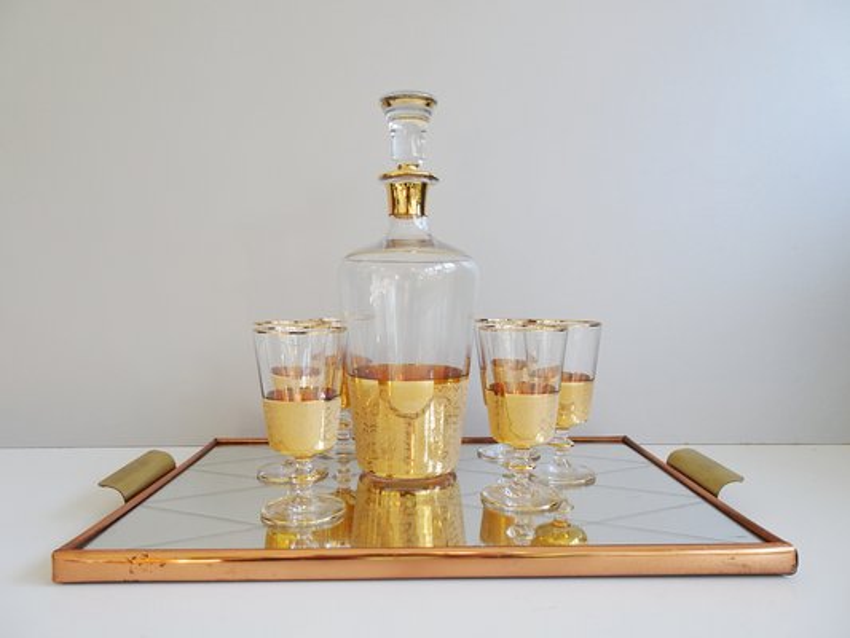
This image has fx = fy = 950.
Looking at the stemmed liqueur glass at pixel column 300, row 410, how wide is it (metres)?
0.041 metres
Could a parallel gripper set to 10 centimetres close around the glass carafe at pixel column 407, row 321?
Yes
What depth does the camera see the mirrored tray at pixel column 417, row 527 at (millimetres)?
504 millimetres
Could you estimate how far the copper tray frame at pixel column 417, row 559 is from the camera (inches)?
18.0 inches
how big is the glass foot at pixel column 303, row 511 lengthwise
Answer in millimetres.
47 millimetres
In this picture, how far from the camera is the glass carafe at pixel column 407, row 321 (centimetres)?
56.9 centimetres
